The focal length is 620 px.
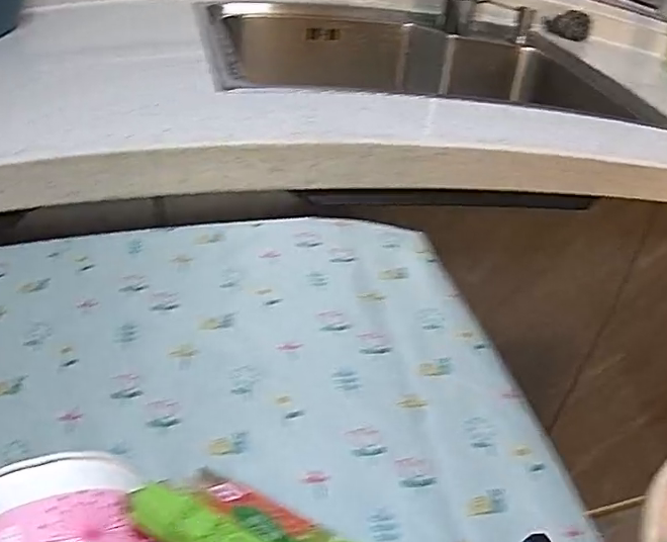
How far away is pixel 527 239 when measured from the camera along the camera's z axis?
0.591 metres

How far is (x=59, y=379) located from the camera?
328 mm

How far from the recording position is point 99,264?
422 mm

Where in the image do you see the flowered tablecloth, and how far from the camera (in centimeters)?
[300,345], 37.3 centimeters

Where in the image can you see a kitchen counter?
(97, 143)

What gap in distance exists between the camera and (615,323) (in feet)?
2.334

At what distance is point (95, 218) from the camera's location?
1.505ft

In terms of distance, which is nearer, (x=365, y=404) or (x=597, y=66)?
(x=365, y=404)

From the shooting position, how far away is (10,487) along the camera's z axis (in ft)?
0.716

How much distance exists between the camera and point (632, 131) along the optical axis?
2.046 feet

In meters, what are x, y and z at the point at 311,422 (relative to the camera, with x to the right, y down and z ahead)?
(-0.011, 0.080, 0.324)

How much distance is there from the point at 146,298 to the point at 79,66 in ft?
1.082

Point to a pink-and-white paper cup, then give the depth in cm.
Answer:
(58, 517), 21.7 cm

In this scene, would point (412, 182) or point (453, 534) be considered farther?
point (412, 182)

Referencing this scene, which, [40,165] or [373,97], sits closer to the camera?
[40,165]

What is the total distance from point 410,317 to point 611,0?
1.040 m

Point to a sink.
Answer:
(402, 52)

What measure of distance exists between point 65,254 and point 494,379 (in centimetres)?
31.2

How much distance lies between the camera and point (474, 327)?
16.17 inches

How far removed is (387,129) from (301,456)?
0.291 m

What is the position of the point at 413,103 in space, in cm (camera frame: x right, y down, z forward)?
(7.4, -15.7, 56.3)
